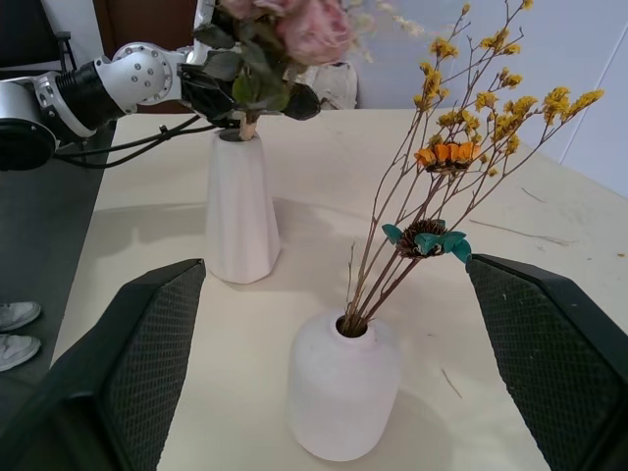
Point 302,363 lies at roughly 23.1 cm from the camera.
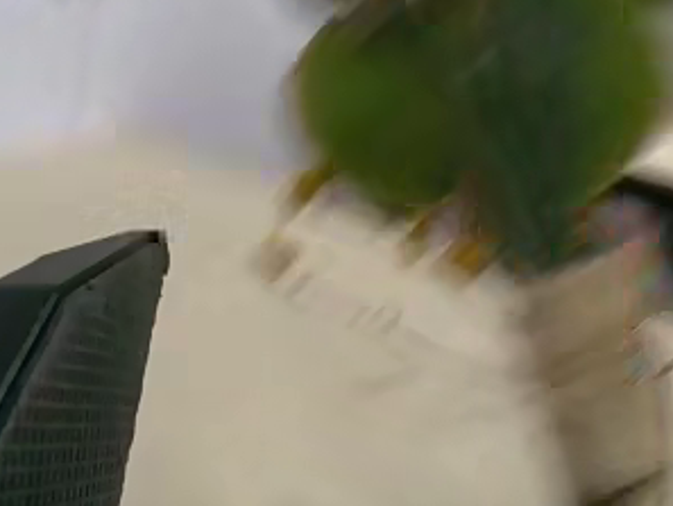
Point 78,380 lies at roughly 7.9 cm from the camera.
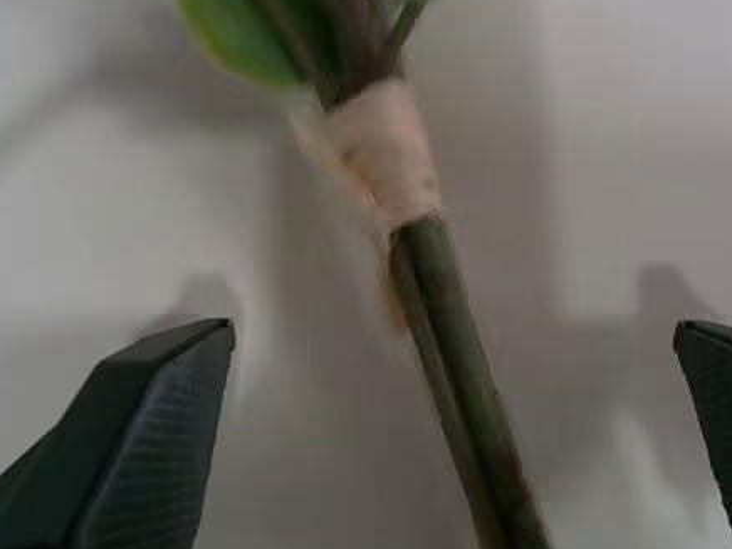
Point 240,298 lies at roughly 11.6 cm from the camera.
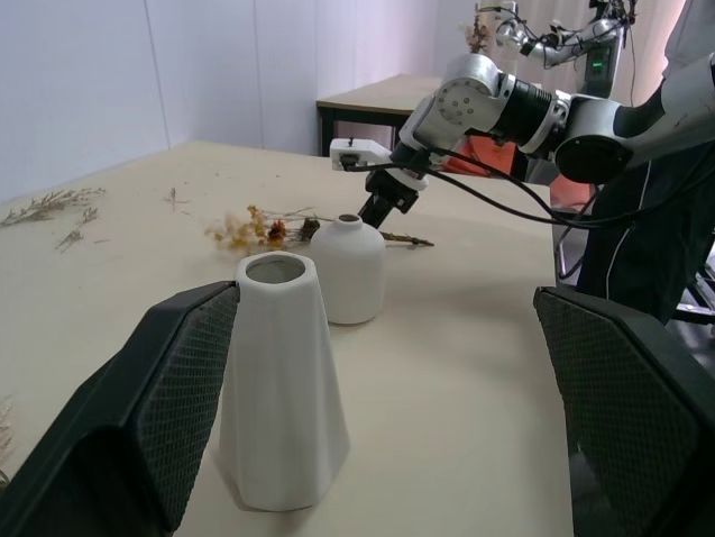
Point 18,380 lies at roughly 33.5 cm from the camera.
